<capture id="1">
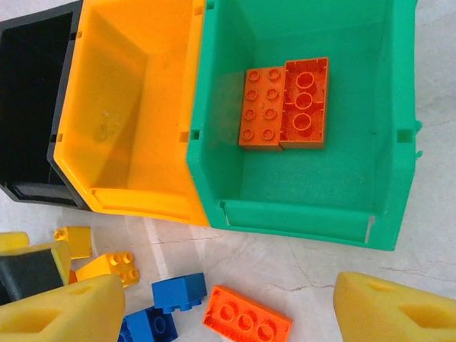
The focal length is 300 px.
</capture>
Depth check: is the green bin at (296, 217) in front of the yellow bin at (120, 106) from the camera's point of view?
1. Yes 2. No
1
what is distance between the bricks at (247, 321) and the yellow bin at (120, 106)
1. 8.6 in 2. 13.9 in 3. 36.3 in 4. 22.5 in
1
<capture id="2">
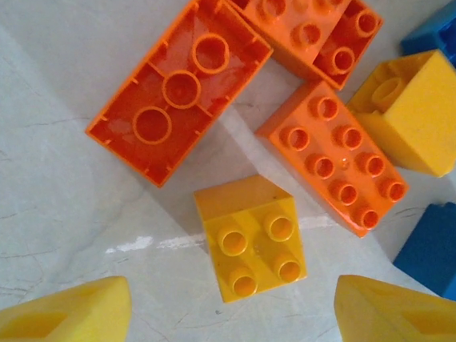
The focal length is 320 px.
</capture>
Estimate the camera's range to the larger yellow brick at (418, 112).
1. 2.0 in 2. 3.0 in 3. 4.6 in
3
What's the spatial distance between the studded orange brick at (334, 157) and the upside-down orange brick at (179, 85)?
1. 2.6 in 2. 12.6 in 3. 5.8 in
1
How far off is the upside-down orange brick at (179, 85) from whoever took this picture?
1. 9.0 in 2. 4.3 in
2
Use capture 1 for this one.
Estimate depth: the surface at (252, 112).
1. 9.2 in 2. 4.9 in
1
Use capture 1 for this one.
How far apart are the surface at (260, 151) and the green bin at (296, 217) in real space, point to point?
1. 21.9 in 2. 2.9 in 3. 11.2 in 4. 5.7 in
2
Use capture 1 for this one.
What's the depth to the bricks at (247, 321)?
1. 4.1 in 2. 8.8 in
2
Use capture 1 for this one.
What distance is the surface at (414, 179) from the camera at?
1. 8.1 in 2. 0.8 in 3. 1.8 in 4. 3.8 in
1
